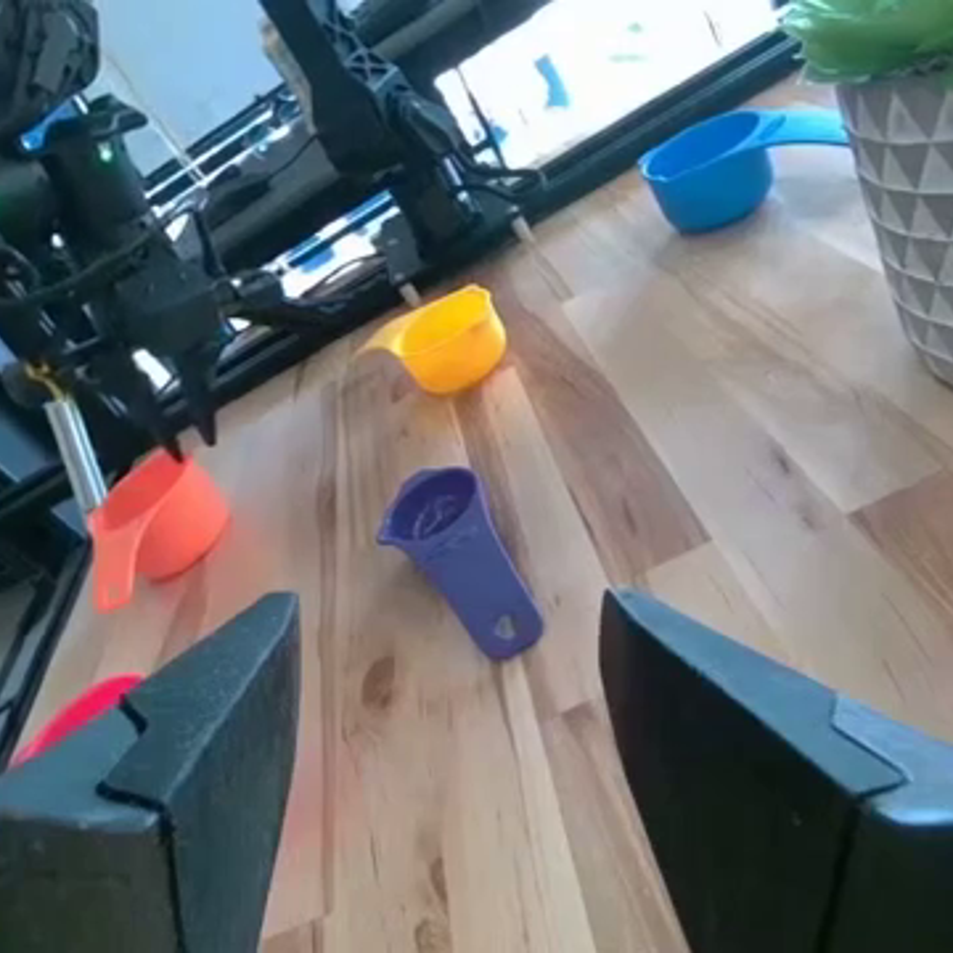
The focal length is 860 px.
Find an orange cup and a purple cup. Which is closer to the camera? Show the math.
Orange cup: pixel (160, 520), depth ≈ 56.1 cm
Purple cup: pixel (435, 525), depth ≈ 43.9 cm
Compare the depths: 43.9 < 56.1
Closer to the camera: purple cup
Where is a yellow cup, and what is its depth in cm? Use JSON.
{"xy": [448, 340], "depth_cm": 52.9}
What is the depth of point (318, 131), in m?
0.68
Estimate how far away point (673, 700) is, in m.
0.09
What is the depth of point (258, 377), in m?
0.79
